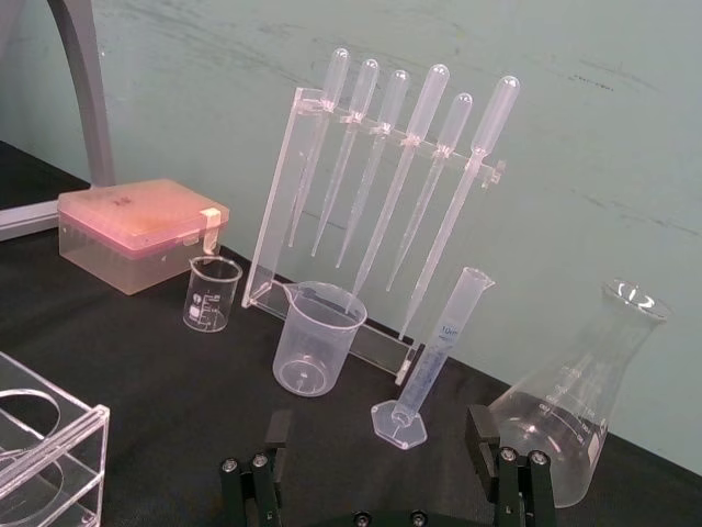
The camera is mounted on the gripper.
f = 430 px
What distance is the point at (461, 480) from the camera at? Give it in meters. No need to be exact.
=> 0.29 m.
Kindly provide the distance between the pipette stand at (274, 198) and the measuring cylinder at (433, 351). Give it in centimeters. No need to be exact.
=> 16 cm.
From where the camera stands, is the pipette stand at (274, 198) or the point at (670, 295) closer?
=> The pipette stand at (274, 198).
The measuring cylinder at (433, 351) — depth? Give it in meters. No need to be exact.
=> 0.29 m.
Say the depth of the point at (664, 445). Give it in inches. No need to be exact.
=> 25 in.
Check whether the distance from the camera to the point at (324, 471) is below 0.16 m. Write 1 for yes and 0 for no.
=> 0
